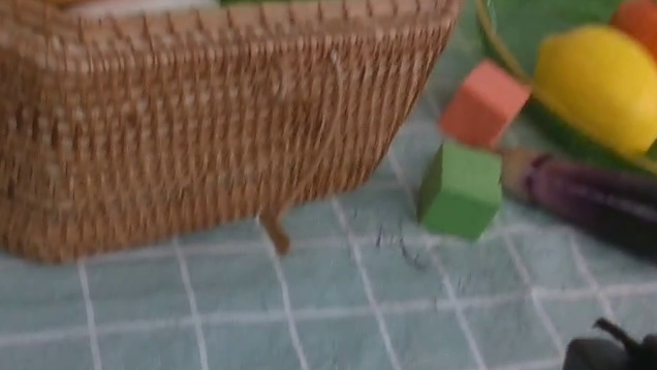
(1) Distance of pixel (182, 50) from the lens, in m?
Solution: Roughly 0.370 m from the viewpoint.
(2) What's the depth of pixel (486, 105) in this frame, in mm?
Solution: It's about 551 mm away.
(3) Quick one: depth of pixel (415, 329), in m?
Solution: Roughly 0.472 m.
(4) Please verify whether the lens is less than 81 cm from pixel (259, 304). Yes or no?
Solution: Yes
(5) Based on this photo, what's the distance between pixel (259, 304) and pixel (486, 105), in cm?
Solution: I get 19.0 cm.
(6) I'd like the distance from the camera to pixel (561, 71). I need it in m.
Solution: Somewhere near 0.583 m.
